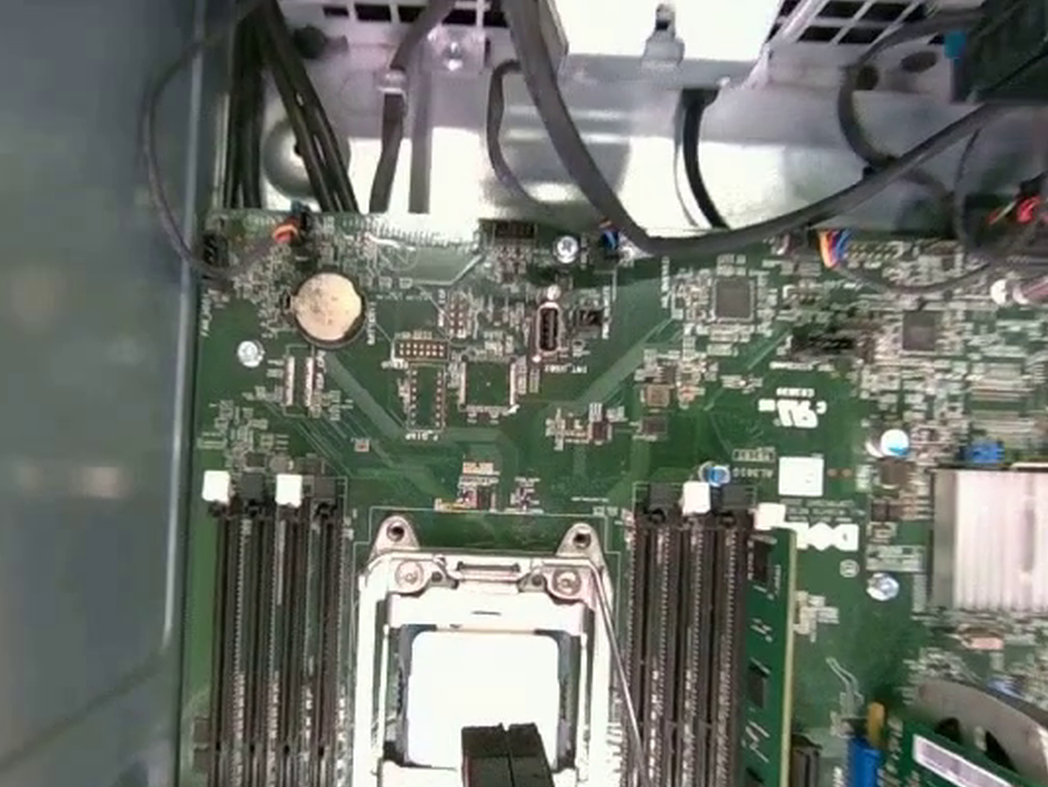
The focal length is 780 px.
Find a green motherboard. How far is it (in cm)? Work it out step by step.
Location: (713, 444)
Endpoints: (189, 541), (965, 568)
Apparent size = √((965 − 189)² + (568 − 541)²) = 776 px
Real size ≈ 23.0 cm
Depth = focal length × real size / apparent size = 780 × 23.0 / 776 = 23.1 cm
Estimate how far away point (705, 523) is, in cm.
22.9
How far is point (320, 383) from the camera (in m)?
0.24
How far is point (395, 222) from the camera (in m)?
0.24
